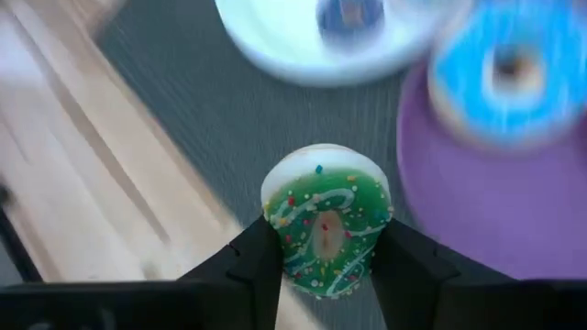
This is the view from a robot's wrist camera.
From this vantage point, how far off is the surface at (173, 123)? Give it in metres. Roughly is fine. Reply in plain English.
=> Looking through the camera, the surface at (173, 123) is about 0.26 m away.
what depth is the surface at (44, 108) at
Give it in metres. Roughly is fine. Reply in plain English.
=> From the viewpoint of this photo, the surface at (44, 108) is 0.30 m away.
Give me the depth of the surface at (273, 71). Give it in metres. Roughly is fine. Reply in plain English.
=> Measured from the camera, the surface at (273, 71) is 0.23 m away.
